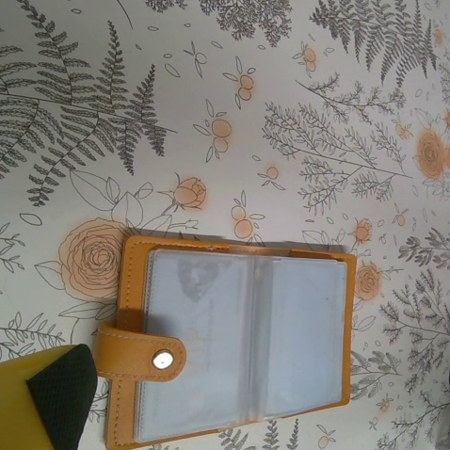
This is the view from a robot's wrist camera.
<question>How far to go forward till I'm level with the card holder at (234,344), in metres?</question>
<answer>~0.086 m.</answer>
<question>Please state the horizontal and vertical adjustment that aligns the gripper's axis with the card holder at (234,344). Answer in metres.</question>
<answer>Left 0.019 m / down 0.076 m.</answer>
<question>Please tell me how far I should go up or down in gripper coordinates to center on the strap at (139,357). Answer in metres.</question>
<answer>Down 0.054 m.</answer>
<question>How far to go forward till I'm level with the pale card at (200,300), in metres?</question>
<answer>~0.089 m.</answer>
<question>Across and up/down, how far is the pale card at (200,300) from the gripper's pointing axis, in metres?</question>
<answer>Left 0.036 m / down 0.049 m.</answer>
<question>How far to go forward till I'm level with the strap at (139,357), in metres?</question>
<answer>~0.054 m.</answer>
